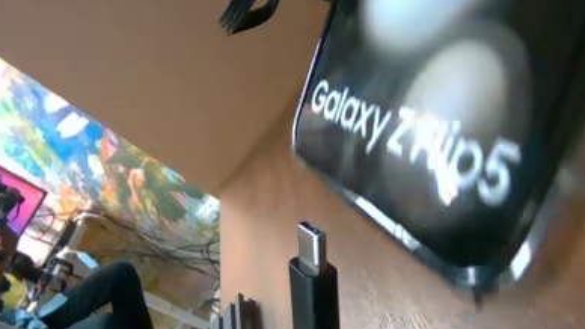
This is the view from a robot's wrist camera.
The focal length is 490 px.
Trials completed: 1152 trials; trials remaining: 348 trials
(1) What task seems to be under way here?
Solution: Plugging a charging cable into a phone
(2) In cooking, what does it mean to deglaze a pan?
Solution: It means adding liquid to a hot pan to loosen the browned bits stuck to the bottom.
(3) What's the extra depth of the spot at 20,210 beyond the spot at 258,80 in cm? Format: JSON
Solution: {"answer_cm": 134.0}
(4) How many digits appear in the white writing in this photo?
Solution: There is one digit, a 5.
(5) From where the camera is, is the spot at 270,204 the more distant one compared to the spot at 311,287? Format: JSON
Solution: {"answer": true}
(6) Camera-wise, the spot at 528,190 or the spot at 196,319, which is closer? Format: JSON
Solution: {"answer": "spot at 528,190"}
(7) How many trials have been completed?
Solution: 1152 trials
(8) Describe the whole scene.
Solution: A black USB-C plug points upward in the foreground, near a dark phone screen or display that reads "Galaxy Z Flip5" over a brown surface. On the left, past the edge of a brown surface, there is a person's dark-clothed leg, some tangled cables and part of a bright pink screen. A colourful, paint-splashed wall or picture is behind them.
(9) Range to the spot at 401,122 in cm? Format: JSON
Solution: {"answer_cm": 7.4}
